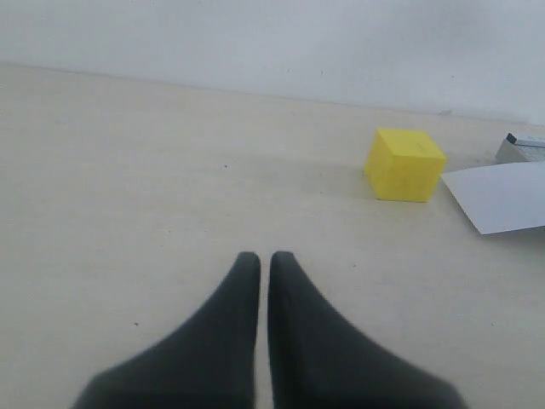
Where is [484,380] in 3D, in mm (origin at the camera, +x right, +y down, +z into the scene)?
(151, 138, 299)

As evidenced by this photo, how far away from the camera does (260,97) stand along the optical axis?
68.5cm

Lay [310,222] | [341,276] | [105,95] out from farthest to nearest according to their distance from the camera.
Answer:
[105,95]
[310,222]
[341,276]

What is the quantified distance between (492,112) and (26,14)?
2.466ft

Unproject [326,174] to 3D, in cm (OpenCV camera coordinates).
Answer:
(6.8, -1.4, 50.9)

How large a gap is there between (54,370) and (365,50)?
1.902 feet

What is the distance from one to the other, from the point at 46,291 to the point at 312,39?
500mm

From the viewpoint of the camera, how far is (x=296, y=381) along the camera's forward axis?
0.058 metres

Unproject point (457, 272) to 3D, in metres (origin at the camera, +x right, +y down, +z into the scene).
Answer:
(0.173, 0.080, 0.392)

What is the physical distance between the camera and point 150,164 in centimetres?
47.7

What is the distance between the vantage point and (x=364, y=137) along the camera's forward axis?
610 mm

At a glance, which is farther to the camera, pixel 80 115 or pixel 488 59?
pixel 488 59

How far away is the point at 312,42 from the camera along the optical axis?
0.644 metres

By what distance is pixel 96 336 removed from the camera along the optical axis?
290mm

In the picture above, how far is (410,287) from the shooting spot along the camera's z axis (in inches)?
14.45

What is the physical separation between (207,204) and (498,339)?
0.281 meters

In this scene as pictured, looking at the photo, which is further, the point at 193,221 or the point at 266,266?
the point at 193,221

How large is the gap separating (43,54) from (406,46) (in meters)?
0.558

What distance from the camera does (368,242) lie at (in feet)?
1.349

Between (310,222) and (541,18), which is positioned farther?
(541,18)

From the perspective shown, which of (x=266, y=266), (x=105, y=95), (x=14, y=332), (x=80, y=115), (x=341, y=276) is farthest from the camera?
(x=105, y=95)

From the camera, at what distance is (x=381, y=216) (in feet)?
1.481

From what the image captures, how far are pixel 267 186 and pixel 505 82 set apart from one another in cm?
47.6
